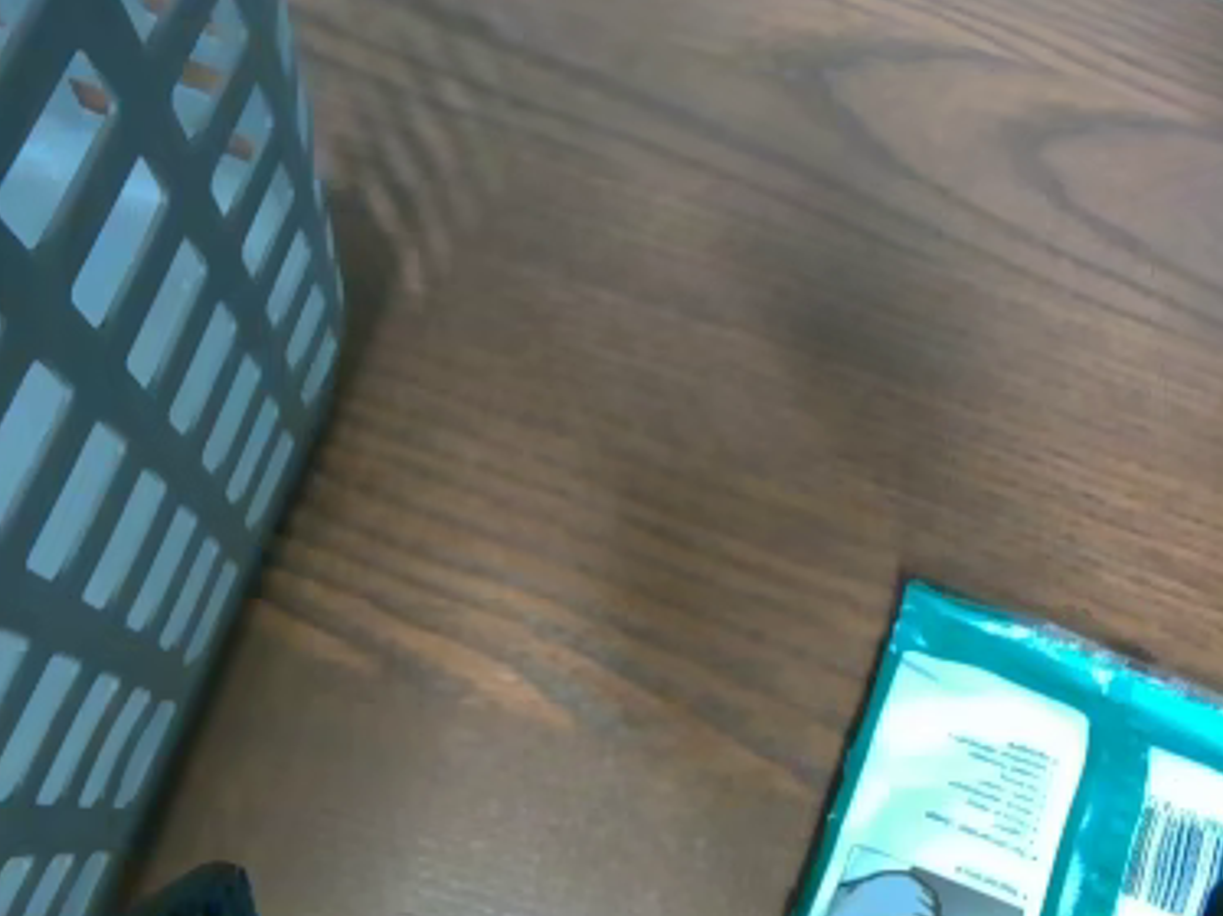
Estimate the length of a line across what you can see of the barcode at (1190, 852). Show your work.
Actual size ~ 2.9 cm
Edge pixels: (1171, 910), (1202, 817)
Size in pixels = sqrt((1202 - 1171)**2 + (910 - 817)**2) = 98 px
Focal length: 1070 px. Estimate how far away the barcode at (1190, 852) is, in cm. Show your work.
Depth = focal length * actual size / size in pixels = 1070 * 2.9 / 98 = 31.7 cm
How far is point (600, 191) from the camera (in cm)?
36.4
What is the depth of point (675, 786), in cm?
31.0
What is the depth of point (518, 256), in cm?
35.3
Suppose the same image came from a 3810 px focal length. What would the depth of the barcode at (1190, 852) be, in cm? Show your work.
Depth = focal length * actual size / size in pixels = 3810 * 2.9 / 98 = 112.7 cm
